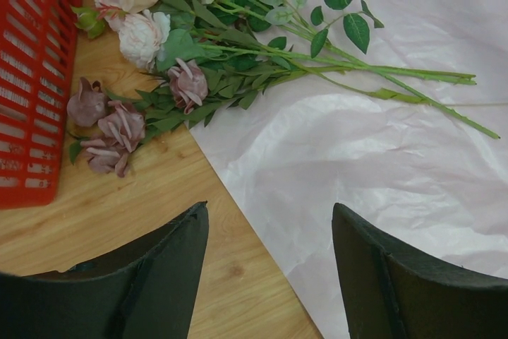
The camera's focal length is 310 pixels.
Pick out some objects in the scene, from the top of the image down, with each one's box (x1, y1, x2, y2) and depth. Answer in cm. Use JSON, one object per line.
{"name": "green leafy stem", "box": [202, 0, 500, 139], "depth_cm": 34.3}
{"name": "white artificial flower", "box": [119, 9, 170, 71], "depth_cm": 29.8}
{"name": "mauve artificial rose", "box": [167, 58, 208, 114], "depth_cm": 28.7}
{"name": "mauve artificial rose", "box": [66, 77, 108, 127], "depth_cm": 30.8}
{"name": "mauve artificial rose", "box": [97, 100, 145, 153], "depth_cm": 28.4}
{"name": "mauve artificial rose", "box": [80, 136, 130, 178], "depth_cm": 29.8}

